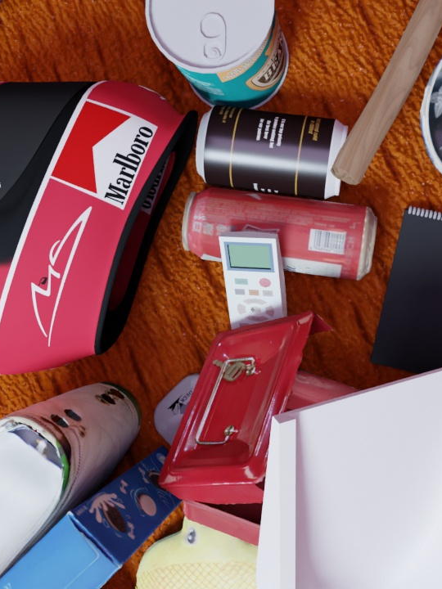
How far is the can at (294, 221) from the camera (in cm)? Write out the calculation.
Endpoints: (182, 221), (374, 245)
Actual size ≈ 17.5 cm
Size in the image = √((374 − 182)² + (245 − 221)²) = 193 px
Focal length ≈ 750 px
Distance from the camera = focal length × actual size / size in the image = 750 × 17.5 / 193 = 68.0 cm
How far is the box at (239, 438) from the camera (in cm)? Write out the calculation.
Endpoints: (316, 314), (186, 517)
Actual size ≈ 20.6 cm
Size in the image = √((316 − 186)² + (517 − 314)²) = 241 px
Distance from the camera = focal length × actual size / size in the image = 750 × 20.6 / 241 = 64.1 cm
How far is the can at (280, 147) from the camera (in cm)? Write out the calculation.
Endpoints: (196, 140), (337, 156)
Actual size ≈ 12.8 cm
Size in the image = √((337 − 196)² + (156 − 140)²) = 142 px
Distance from the camera = focal length × actual size / size in the image = 750 × 12.8 / 142 = 67.6 cm
